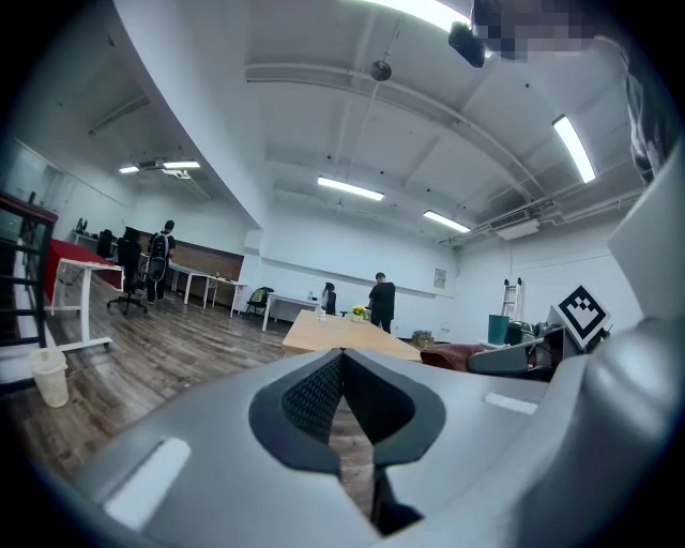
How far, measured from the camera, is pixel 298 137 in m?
2.222

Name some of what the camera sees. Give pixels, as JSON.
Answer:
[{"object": "distant table", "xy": [343, 333]}]

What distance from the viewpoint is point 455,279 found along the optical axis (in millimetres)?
4311

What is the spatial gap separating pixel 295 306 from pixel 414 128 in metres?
4.054

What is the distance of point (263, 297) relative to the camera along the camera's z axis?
3.270 meters

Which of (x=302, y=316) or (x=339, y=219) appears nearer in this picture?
(x=302, y=316)

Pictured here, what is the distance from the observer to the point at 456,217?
319.1 centimetres

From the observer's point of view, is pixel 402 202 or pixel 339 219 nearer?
pixel 402 202

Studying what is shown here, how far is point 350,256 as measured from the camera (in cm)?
388.9

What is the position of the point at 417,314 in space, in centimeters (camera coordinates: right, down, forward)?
(208.5, 116.1, 407.5)

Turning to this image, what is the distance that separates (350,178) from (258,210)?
1.966 metres

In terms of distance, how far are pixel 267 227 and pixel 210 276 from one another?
1.699 metres

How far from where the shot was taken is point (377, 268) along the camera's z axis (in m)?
3.965

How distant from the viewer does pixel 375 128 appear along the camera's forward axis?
191.8 cm

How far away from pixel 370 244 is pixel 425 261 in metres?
1.656

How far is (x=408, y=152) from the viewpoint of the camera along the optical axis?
2.186m

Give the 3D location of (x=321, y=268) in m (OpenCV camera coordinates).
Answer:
(-0.455, -0.078, 3.771)
